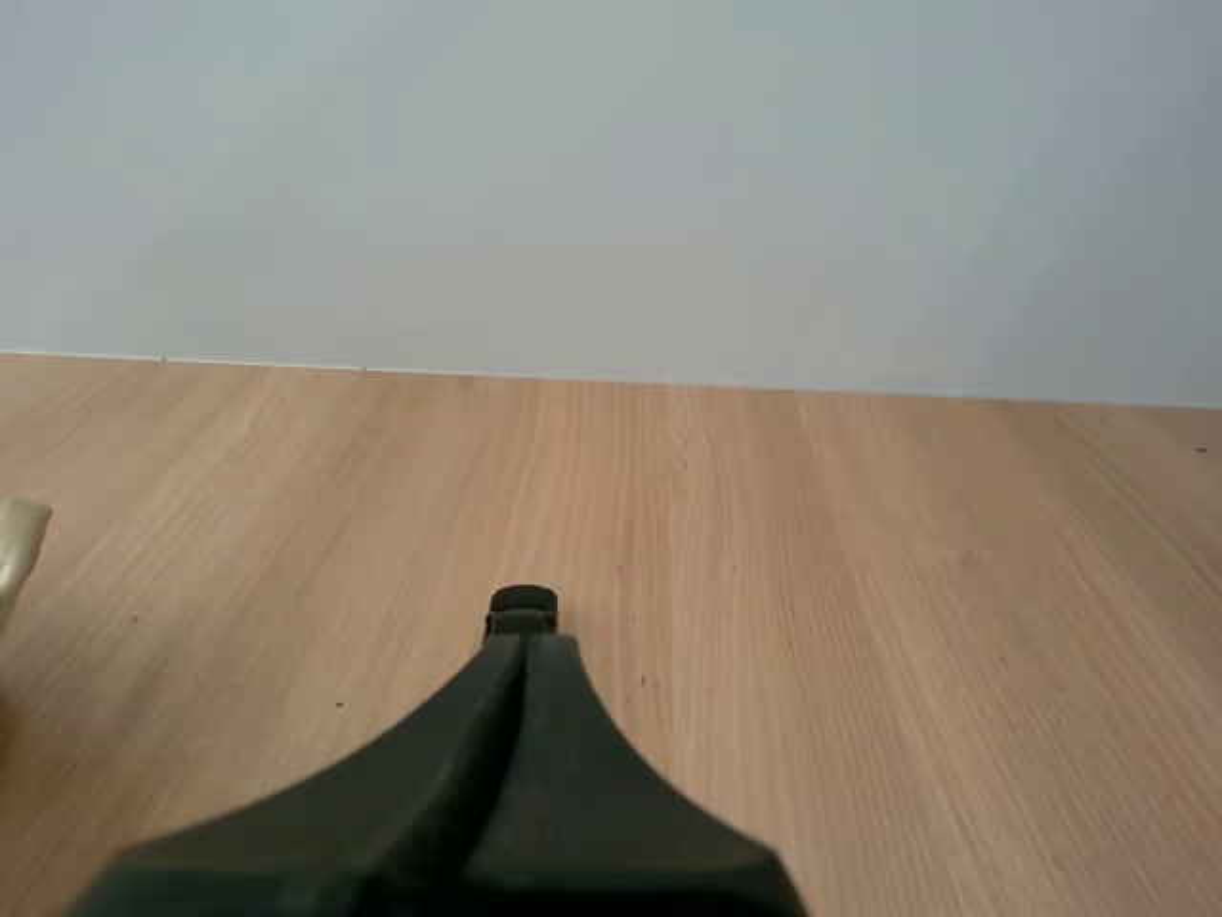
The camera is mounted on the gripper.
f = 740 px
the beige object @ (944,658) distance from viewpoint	29.7 centimetres
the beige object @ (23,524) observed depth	21.0 centimetres
